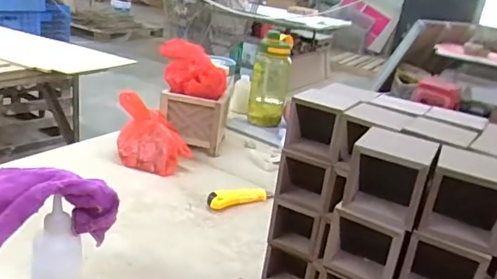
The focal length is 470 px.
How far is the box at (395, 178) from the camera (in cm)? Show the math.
Opposite edges: (399, 133), (372, 218)
Physical size ≈ 7.9 cm
Size in the image = √((399 − 372)² + (218 − 133)²) = 89 px
Depth = focal length × physical size ÷ size in the image = 470 × 7.9 ÷ 89 = 41.7 cm
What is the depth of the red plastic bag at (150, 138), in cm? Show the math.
Opposite edges: (123, 90), (187, 158)
Physical size ≈ 19.9 cm
Size in the image = √((187 − 123)² + (158 − 90)²) = 93 px
Depth = focal length × physical size ÷ size in the image = 470 × 19.9 ÷ 93 = 100.6 cm
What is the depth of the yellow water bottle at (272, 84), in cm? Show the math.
Opposite edges: (275, 30), (262, 127)
Physical size ≈ 27.6 cm
Size in the image = √((275 − 262)² + (127 − 30)²) = 98 px
Depth = focal length × physical size ÷ size in the image = 470 × 27.6 ÷ 98 = 132.4 cm
